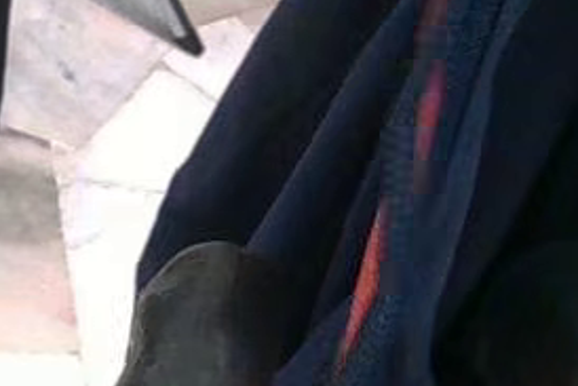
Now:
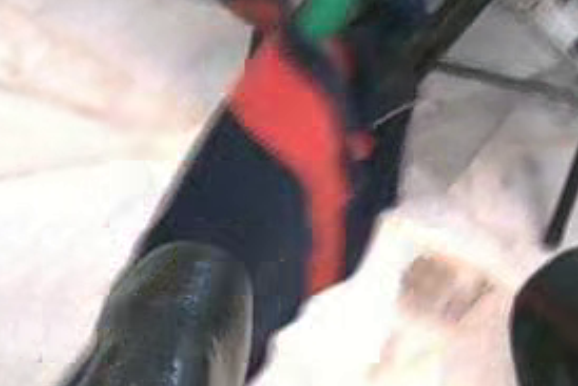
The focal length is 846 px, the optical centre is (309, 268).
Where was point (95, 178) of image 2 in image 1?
hidden
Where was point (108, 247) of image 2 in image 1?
hidden
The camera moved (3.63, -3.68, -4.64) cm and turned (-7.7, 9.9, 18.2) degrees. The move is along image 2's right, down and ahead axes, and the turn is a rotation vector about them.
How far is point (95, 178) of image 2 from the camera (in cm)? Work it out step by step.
In image 1: hidden, so can't triangulate
Depth by eye ≈ 102.5 cm
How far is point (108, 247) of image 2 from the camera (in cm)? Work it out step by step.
In image 1: hidden, so can't triangulate
Depth by eye ≈ 98.0 cm
